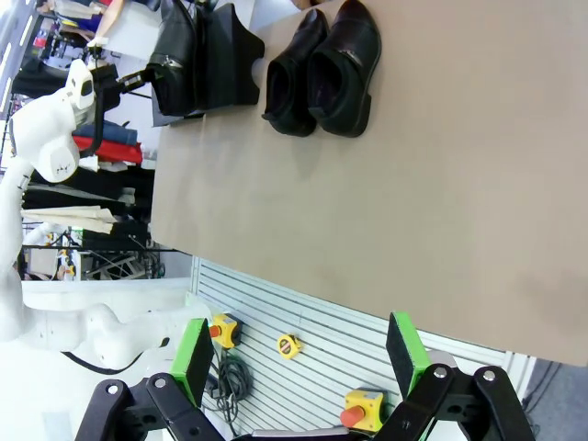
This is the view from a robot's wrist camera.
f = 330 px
What's the depth of the surface at (235, 231) in this frame?
A: 25.1 centimetres B: 43.6 centimetres C: 75.6 centimetres
=> C
what depth is the surface at (351, 68) at
A: 11.5 centimetres B: 46.8 centimetres C: 23.2 centimetres D: 5.7 centimetres
=> B
Need the closer of the surface at (24, 363) and the surface at (240, 377) to the camera.
A: the surface at (24, 363) B: the surface at (240, 377)
=> B
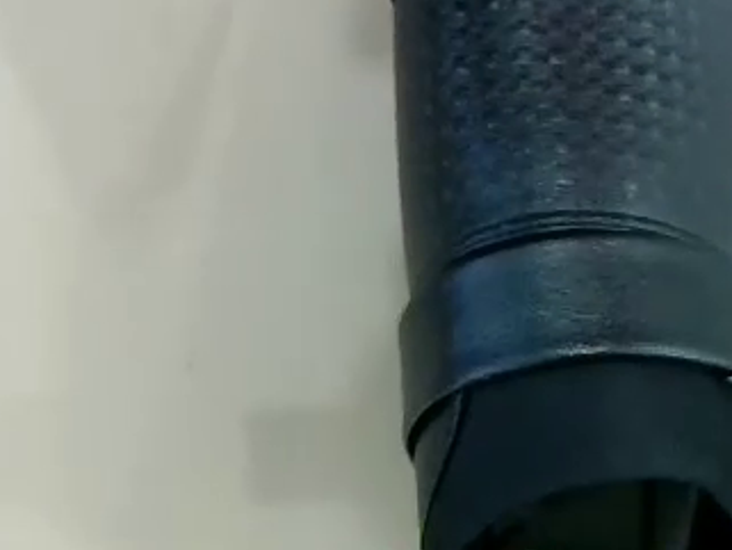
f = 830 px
What's the depth of the surface at (53, 398) in this frame?
A: 38.2 centimetres B: 23.3 centimetres
=> B
what depth is the surface at (19, 1) at
A: 44.8 centimetres B: 21.0 centimetres
=> B
Need the closer of the surface at (295, 325) and the surface at (600, 473) to the camera.
A: the surface at (600, 473) B: the surface at (295, 325)
=> A
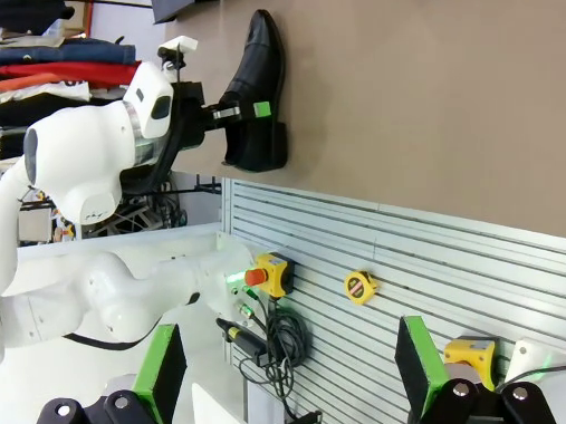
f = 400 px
What's the depth of the surface at (315, 417) in this frame?
A: 70.8 centimetres B: 43.0 centimetres
=> A
what depth is the surface at (449, 163) at
A: 86.9 centimetres B: 44.7 centimetres
=> B
Need the closer of the surface at (268, 82) and the surface at (451, 29) to the camera.
A: the surface at (268, 82) B: the surface at (451, 29)
=> B
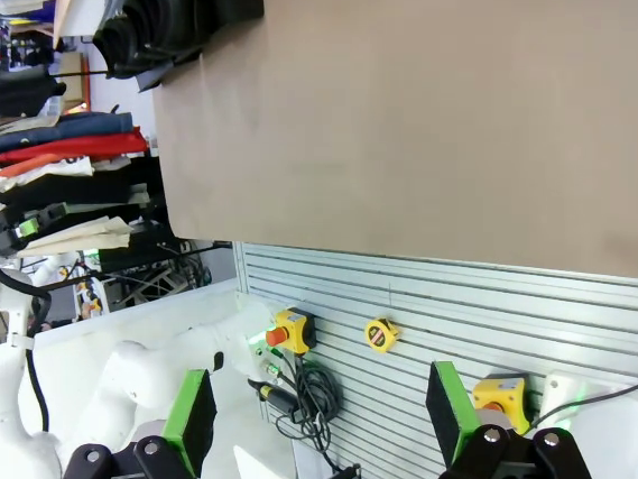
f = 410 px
What's the depth of the surface at (600, 114) in this frame?
A: 57.7 centimetres B: 29.0 centimetres C: 14.6 centimetres
=> B
what depth is the surface at (538, 167) at
A: 7.7 centimetres B: 3.6 centimetres C: 16.3 centimetres D: 34.8 centimetres
=> D
Need the closer of the surface at (590, 289) and the surface at (361, 258) to the camera.
A: the surface at (590, 289) B: the surface at (361, 258)
=> A
